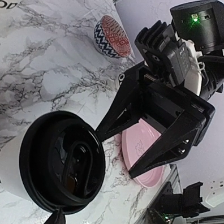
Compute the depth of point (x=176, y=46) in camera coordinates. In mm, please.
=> It's roughly 123 mm from the lens.
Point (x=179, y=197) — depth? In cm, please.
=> Its depth is about 48.0 cm.
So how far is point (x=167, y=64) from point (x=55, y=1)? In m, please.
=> About 0.367 m, straight-line.
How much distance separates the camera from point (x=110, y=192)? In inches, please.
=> 13.9 in or so.
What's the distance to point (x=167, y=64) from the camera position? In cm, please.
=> Maybe 13.3 cm.
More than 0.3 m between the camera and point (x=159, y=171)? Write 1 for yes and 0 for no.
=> 1
